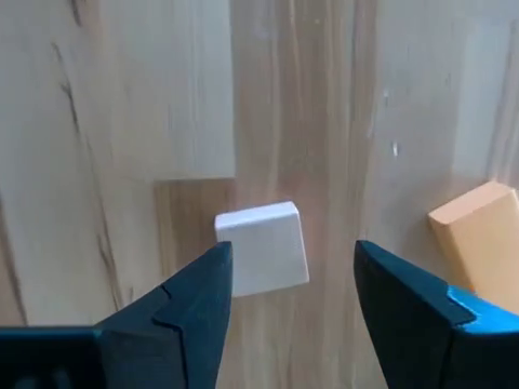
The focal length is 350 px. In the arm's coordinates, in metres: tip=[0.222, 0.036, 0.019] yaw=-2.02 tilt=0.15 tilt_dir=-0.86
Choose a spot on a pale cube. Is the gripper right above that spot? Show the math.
Pale cube: at (260, 249)
Going straight down, the gripper lands at: (288, 230)
Error right in the picture ≈ -0.011 m
Error up in the picture ≈ -0.007 m
Picture right, in the arm's axes = (cos(yaw), sin(yaw)) = (cos(-2.02), sin(-2.02)) = (-0.434, -0.901)
Picture up, in the arm's axes = (-sin(yaw), cos(yaw)) = (0.901, -0.434)
Move = error right · picture right + error up · picture up = -0.011 · (-0.434, -0.901) + (-0.007) · (0.901, -0.434) = (-0.002, 0.013) m
New position = tip + move = (0.222, 0.036) + (-0.002, 0.013) = (0.220, 0.049) m
Length of the move = √((-0.002)² + 0.013²) = 0.013 m
Lined up (within 0.02 m)? 0.013 < 0.02, so yes
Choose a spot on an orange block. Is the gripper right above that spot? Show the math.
Orange block: at (490, 251)
Going straight down, the gripper lands at: (288, 230)
Error right in the picture ≈ 0.081 m
Error up in the picture ≈ -0.009 m
Picture right, in the arm's axes = (cos(yaw), sin(yaw)) = (cos(-2.02), sin(-2.02)) = (-0.434, -0.901)
Picture up, in the arm's axes = (-sin(yaw), cos(yaw)) = (0.901, -0.434)
Move = error right · picture right + error up · picture up = 0.081 · (-0.434, -0.901) + (-0.009) · (0.901, -0.434) = (-0.043, -0.069) m
New position = tip + move = (0.222, 0.036) + (-0.043, -0.069) = (0.179, -0.033) m
Length of the move = √((-0.043)² + (-0.069)²) = 0.081 m
Lined up (within 0.02 m)? 0.081 ≥ 0.02, so no
